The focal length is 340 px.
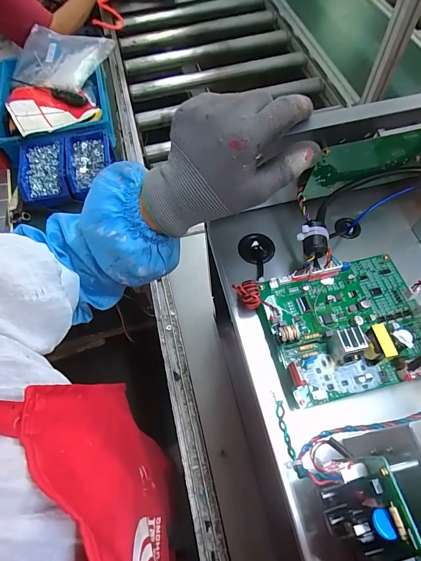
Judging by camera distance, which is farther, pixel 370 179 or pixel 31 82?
pixel 31 82

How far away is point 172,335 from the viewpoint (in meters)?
0.667

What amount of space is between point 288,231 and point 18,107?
2.686 ft

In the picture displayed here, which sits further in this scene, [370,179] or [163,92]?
[163,92]

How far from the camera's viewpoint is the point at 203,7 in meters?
1.184

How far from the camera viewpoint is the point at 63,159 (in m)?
0.814

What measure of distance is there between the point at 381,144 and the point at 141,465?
375 millimetres

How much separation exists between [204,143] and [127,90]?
97.3 cm

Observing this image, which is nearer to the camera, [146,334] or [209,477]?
[209,477]

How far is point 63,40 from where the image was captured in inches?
37.63

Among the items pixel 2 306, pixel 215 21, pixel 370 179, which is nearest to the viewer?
pixel 2 306

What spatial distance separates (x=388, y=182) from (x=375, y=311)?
0.171 metres

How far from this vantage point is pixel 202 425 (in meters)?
0.586

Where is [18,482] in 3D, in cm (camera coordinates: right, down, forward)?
(-9.8, 10.3, 17.3)

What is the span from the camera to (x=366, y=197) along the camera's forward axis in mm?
415

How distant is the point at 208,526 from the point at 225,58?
1297mm

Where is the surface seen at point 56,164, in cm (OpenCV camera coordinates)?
(-37.1, -27.9, 81.3)

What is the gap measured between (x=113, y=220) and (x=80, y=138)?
2.115 feet

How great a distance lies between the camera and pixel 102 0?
1056 mm

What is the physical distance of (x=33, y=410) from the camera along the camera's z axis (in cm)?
20.4

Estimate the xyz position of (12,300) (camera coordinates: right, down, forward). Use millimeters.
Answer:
(-142, 14, 242)

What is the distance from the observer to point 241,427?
57.2 cm

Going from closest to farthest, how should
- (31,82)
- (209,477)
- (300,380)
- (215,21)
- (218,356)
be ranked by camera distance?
(300,380) → (209,477) → (218,356) → (31,82) → (215,21)
